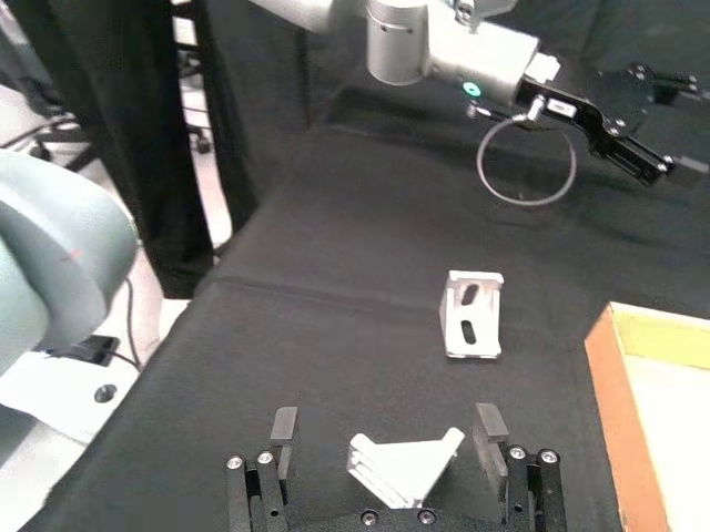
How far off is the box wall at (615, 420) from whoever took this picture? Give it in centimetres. 24.6 cm
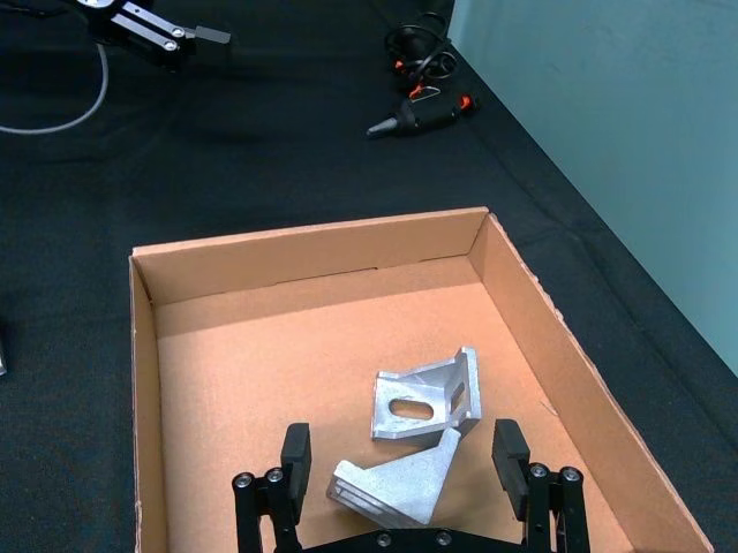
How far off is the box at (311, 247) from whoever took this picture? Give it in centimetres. 25.3 cm
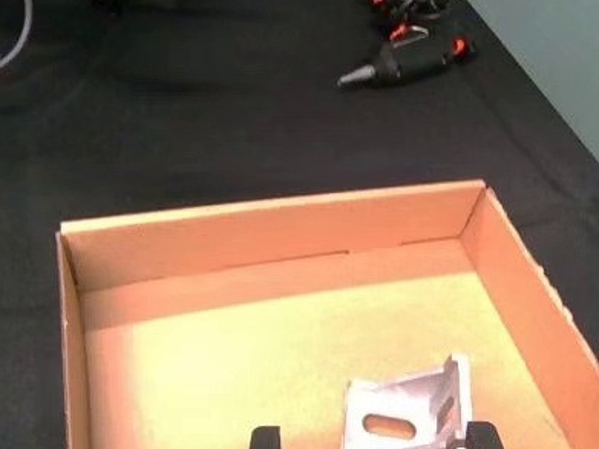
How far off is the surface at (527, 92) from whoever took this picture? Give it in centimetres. 43.8 cm
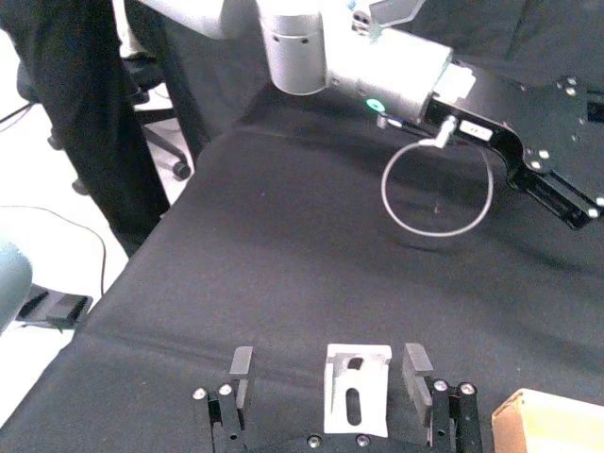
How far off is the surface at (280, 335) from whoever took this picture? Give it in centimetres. 25.5 cm
